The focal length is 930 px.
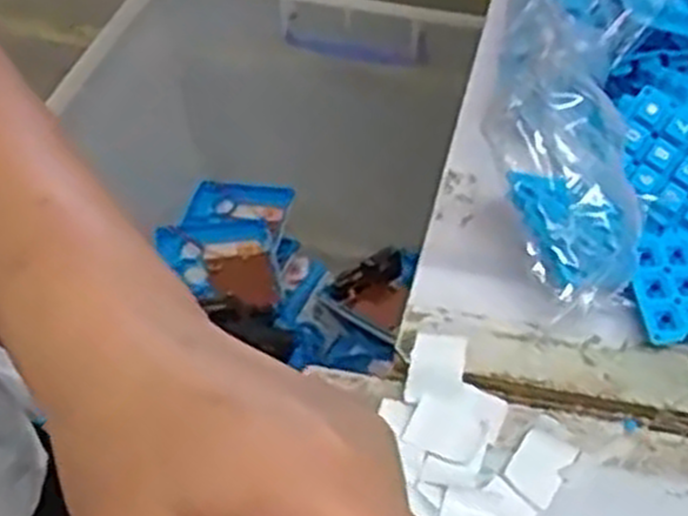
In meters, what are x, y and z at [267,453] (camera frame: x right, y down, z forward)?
(-0.018, 0.047, 0.226)

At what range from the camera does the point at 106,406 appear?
9.63 inches

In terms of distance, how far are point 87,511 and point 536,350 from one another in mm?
189

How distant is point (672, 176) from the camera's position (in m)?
0.388

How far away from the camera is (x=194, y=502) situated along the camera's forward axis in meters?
0.224

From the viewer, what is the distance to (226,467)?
0.225 meters

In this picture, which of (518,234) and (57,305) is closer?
(57,305)

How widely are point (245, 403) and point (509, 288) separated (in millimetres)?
173

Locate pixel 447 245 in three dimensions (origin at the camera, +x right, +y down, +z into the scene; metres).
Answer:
(0.045, -0.006, 0.404)

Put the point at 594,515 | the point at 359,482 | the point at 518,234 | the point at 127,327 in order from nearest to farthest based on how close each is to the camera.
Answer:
the point at 359,482 → the point at 127,327 → the point at 594,515 → the point at 518,234

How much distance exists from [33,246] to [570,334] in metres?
0.201

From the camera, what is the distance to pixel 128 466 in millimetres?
232

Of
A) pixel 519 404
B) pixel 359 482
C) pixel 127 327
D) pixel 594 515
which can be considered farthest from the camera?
pixel 519 404

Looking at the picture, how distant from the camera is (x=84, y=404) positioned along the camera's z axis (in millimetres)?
247

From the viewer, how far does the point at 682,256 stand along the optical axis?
1.214 feet

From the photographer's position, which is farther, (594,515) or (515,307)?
(515,307)

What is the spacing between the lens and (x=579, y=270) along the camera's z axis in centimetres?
34.8

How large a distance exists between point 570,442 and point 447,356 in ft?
0.189

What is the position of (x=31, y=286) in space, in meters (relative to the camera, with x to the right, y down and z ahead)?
(-0.085, 0.008, 0.268)

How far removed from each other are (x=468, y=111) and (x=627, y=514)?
0.236 m

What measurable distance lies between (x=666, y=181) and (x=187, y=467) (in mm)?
253

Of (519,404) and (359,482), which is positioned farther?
(519,404)

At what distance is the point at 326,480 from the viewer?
22.1 cm
